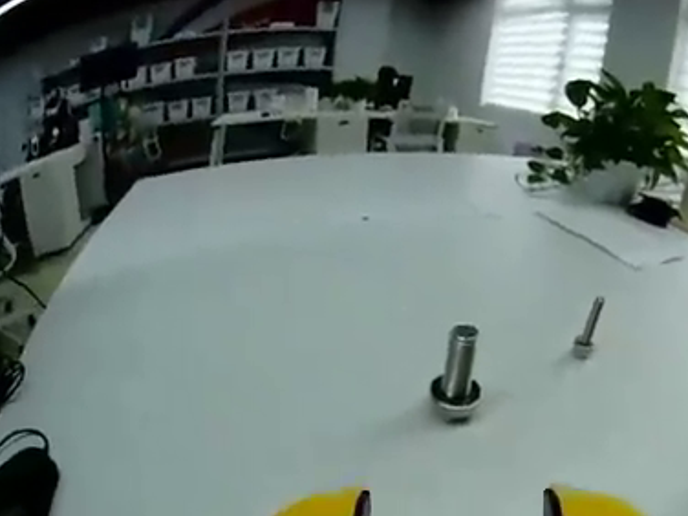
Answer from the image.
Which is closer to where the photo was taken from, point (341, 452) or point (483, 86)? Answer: point (341, 452)
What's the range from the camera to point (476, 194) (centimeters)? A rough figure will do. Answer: about 78cm
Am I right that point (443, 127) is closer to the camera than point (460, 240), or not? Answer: no
